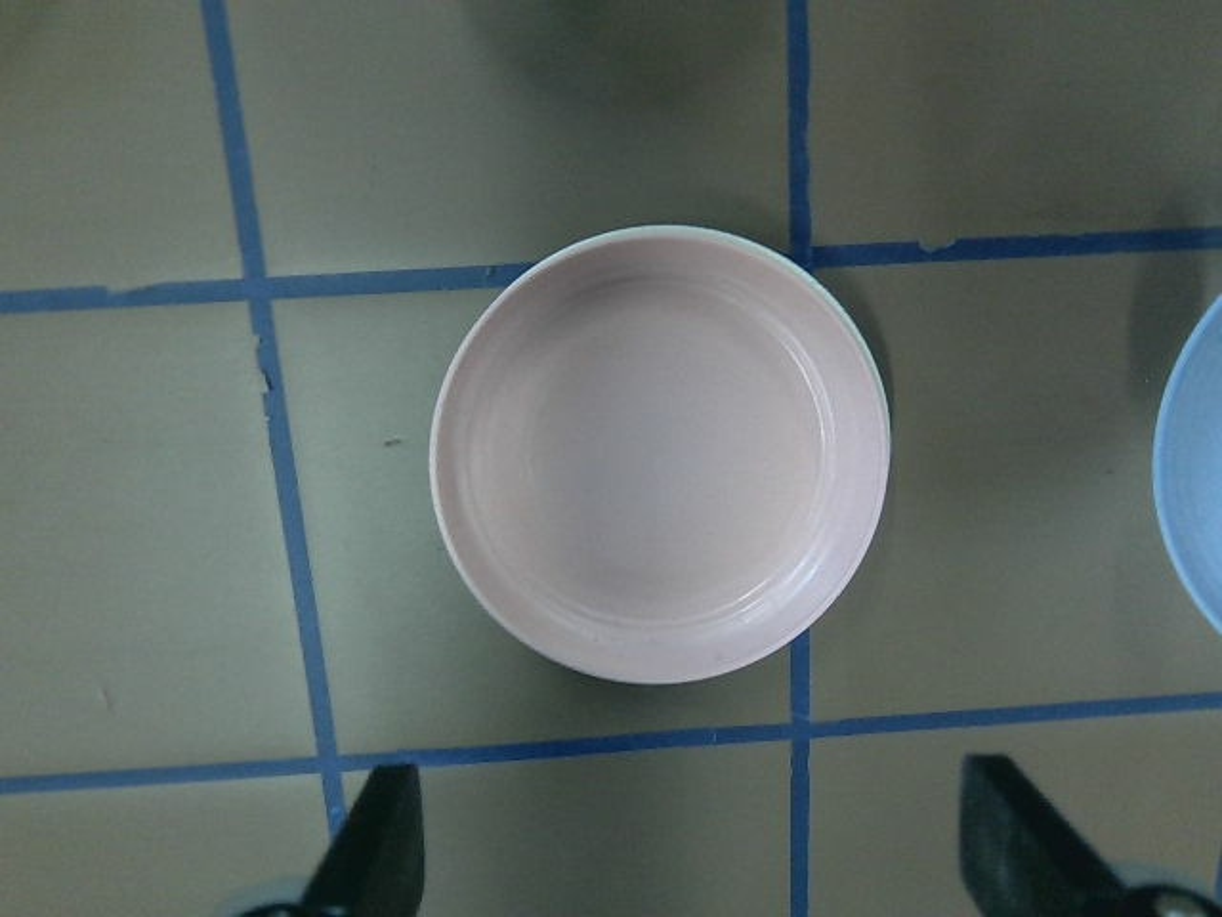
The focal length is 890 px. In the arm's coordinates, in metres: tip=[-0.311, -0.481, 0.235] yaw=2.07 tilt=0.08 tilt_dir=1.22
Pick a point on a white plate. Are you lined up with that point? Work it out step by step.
White plate: at (659, 457)
Where the gripper would land: (618, 494)
Error right in the image ~ 0.019 m
Error up in the image ~ 0.017 m
Image right, in the arm's axes = (cos(yaw), sin(yaw)) = (cos(2.07), sin(2.07)) = (-0.479, 0.878)
Image up, in the arm's axes = (-sin(yaw), cos(yaw)) = (-0.878, -0.479)
Move = error right * image right + error up * image up = 0.019 * (-0.479, 0.878) + 0.017 * (-0.878, -0.479) = (-0.024, 0.009) m
New position = tip + move = (-0.311, -0.481) + (-0.024, 0.009) = (-0.335, -0.472) m
Length of the move = sqrt((-0.024)**2 + 0.009**2) = 0.026 m
Lined up (within 0.02 m)? 0.026 >= 0.02, so no
